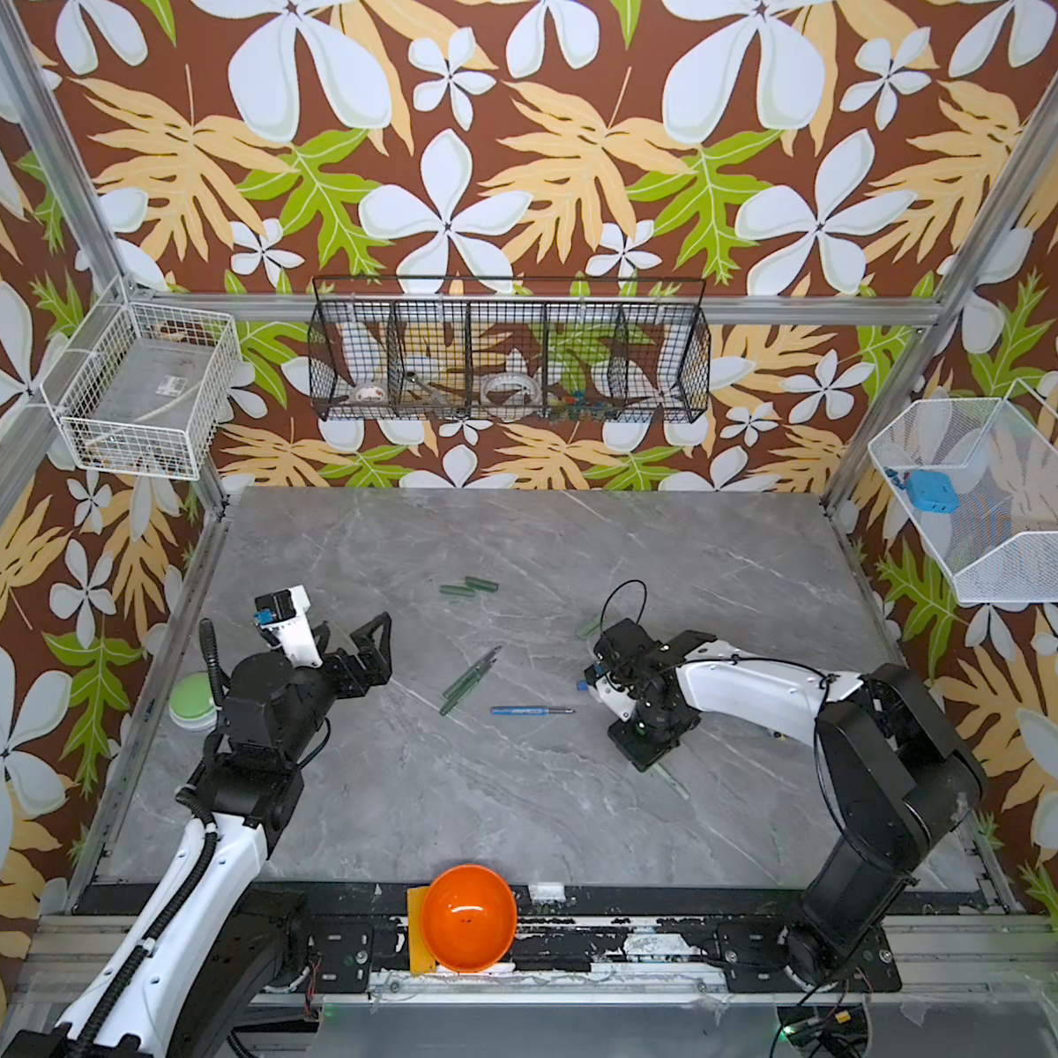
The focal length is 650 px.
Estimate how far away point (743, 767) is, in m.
0.90
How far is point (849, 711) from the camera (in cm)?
49.2
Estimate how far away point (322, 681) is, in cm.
69.5
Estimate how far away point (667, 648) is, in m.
0.70
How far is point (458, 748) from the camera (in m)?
0.92
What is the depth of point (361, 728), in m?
0.95
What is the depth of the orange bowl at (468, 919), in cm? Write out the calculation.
Edge pixels: (432, 955), (505, 883)
True span ≈ 11.2 cm
Apparent span = √((505 − 432)² + (955 − 883)²) = 103 px
Distance from the camera = focal length × true span / apparent span = 650 × 11.2 / 103 = 70.7 cm
